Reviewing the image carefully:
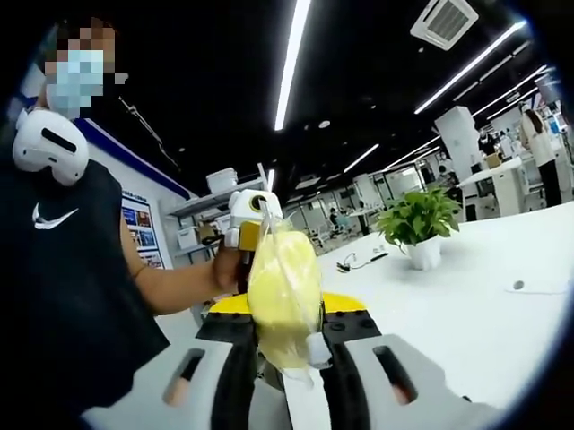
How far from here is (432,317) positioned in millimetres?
323

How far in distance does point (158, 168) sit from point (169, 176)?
14.08 inches

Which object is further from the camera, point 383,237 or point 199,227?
point 199,227

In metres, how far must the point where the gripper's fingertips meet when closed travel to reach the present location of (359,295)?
0.673

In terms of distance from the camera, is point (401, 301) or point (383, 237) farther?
point (383, 237)

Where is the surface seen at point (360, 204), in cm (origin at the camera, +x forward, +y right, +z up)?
(547.9, 221.5, 22.4)

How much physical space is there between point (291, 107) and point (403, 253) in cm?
250.0

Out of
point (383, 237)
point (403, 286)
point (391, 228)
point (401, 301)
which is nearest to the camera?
point (401, 301)

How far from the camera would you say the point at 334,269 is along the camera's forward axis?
1.157 m

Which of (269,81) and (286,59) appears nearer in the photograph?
(286,59)

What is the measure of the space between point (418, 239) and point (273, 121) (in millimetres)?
2702

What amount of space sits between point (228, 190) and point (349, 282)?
71.24 inches

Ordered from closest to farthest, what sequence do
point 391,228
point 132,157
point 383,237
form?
point 391,228 < point 383,237 < point 132,157

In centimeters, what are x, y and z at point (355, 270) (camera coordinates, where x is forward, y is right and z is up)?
(97.3, 37.5, -33.0)

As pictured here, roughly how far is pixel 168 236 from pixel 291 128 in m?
2.602

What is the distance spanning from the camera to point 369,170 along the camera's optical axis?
18.765 feet

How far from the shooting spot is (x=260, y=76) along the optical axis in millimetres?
1763

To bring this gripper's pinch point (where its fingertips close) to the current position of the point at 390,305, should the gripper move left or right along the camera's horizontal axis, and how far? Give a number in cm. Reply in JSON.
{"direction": "right", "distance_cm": 32.0}

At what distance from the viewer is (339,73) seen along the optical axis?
78.30 inches

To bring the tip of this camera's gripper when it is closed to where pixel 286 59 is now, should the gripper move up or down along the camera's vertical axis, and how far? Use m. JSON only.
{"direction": "up", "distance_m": 1.583}

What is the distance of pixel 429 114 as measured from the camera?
3.455 metres

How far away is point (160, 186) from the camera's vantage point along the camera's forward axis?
2250mm

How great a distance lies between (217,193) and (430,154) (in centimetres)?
574.8

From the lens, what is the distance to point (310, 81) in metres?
2.069

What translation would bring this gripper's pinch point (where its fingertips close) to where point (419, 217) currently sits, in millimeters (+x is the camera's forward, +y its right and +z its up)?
(423, 449, 37)

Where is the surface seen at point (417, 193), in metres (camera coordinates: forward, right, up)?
(0.576, 0.474, 0.067)

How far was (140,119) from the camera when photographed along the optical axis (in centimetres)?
154.5
